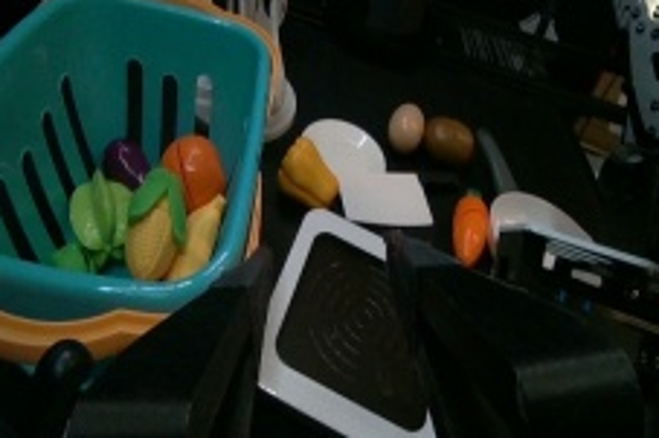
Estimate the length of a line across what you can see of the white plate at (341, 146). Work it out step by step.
Real size: about 7.5 cm
Opposite edges: (320, 123), (367, 170)
Size in pixels = sqrt((367 - 320)^2 + (170 - 123)^2) = 66 px
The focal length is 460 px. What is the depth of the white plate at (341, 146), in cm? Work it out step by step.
Depth = focal length * real size / size in pixels = 460 * 7.5 / 66 = 52.3 cm
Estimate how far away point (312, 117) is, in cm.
57.5
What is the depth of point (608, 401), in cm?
7.1
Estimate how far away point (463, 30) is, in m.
0.851
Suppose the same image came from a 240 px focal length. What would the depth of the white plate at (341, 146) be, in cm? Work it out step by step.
Depth = focal length * real size / size in pixels = 240 * 7.5 / 66 = 27.3 cm
